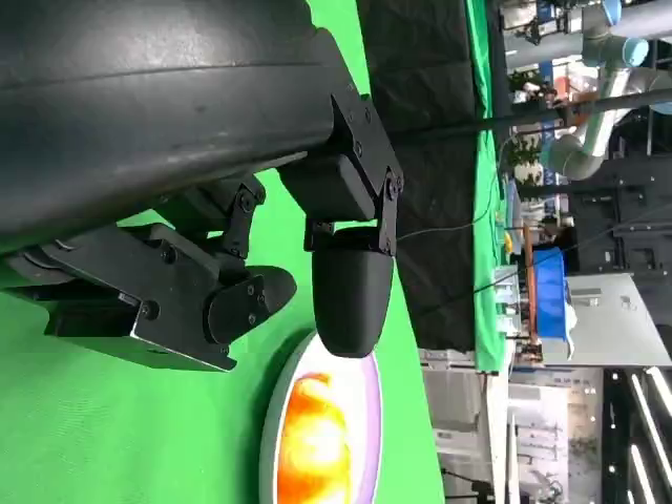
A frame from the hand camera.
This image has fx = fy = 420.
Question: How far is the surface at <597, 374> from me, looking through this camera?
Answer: 5.43 metres

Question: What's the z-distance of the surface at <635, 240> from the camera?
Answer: 2.13 metres

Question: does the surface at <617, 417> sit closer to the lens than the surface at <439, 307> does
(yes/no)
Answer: No

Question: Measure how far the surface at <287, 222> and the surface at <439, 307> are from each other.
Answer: 0.84 metres

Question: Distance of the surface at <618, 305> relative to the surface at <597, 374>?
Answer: 4.82 metres

